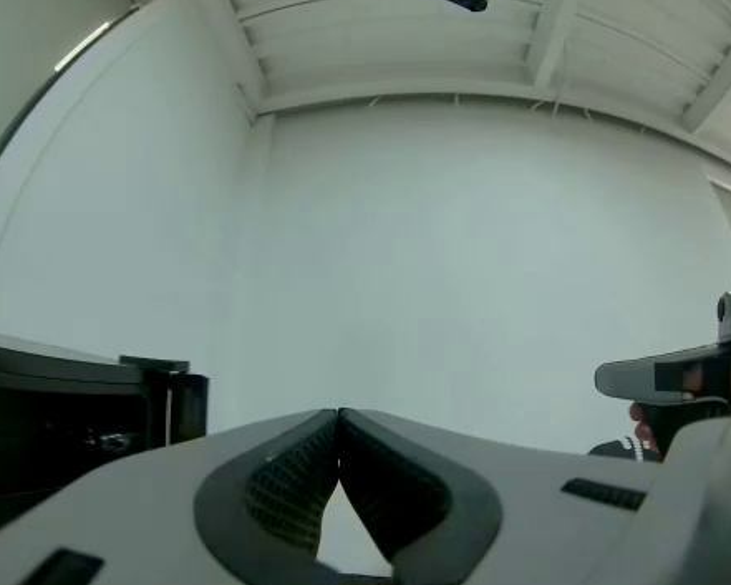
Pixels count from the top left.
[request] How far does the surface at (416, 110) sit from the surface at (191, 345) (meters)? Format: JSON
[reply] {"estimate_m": 1.949}
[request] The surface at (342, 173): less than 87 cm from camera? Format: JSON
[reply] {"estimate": false}
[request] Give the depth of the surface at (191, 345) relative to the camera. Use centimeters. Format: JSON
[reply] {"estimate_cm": 97.2}
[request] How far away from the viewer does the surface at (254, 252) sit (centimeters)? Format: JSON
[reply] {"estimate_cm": 126.5}
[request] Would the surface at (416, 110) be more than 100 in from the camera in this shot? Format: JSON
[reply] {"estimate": false}
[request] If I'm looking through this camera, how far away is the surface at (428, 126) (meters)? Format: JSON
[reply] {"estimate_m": 1.415}
